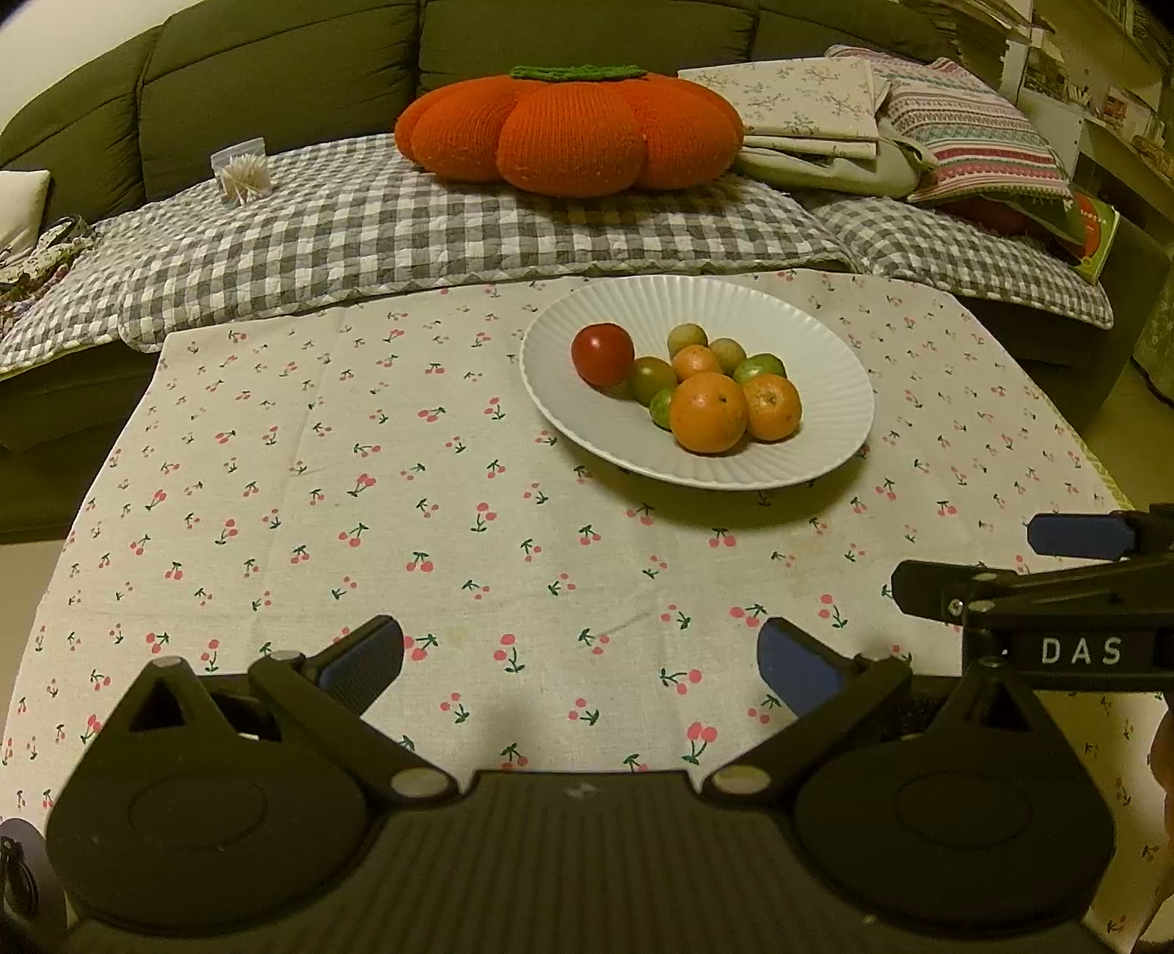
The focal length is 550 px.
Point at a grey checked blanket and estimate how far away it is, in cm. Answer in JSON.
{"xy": [439, 219], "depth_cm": 42.7}
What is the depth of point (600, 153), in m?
0.395
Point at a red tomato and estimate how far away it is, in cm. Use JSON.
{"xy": [602, 354], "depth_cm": 30.3}
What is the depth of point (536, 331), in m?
0.325
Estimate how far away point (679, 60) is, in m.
0.710
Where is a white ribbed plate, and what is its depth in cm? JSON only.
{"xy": [829, 439], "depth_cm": 27.4}
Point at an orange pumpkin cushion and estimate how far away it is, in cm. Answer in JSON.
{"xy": [573, 132], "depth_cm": 38.4}
